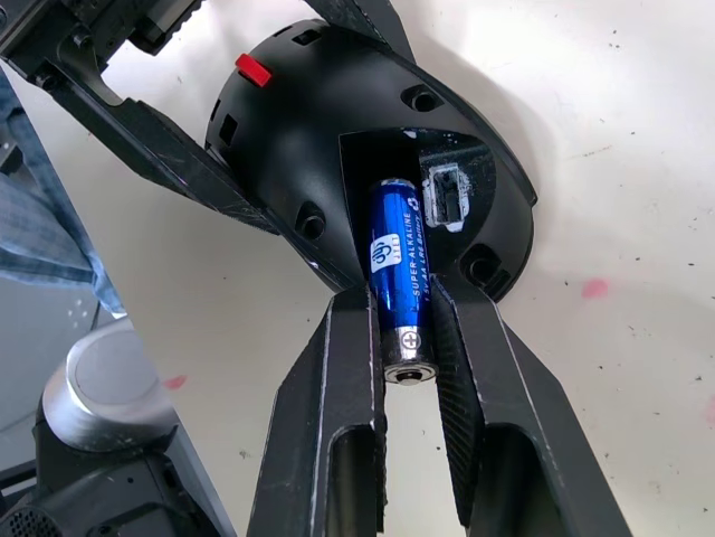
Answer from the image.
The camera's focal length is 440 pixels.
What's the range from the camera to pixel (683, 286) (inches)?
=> 4.3
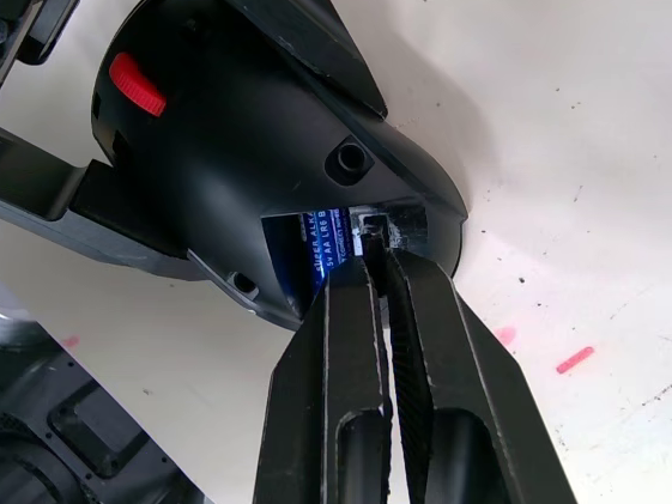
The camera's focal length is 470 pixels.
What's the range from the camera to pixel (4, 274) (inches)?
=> 7.0
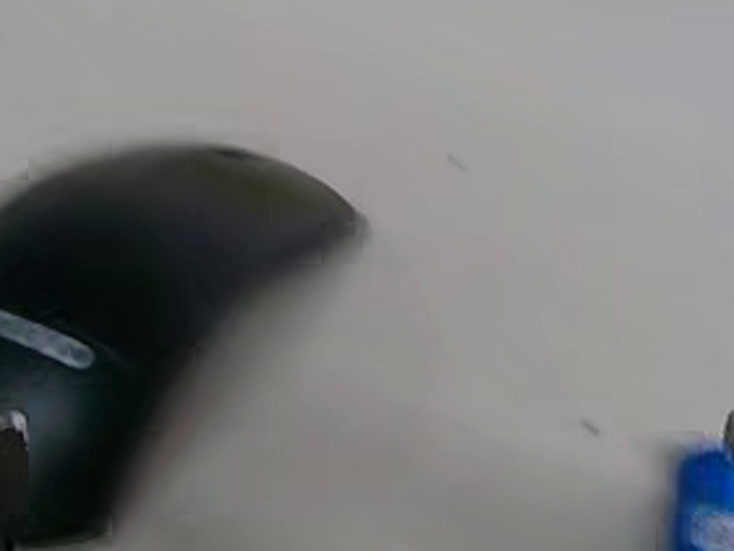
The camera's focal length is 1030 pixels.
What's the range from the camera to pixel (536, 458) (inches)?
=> 6.8
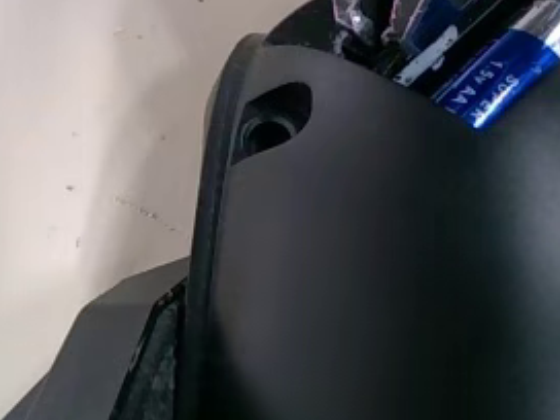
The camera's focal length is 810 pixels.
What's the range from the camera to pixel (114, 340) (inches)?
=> 3.1
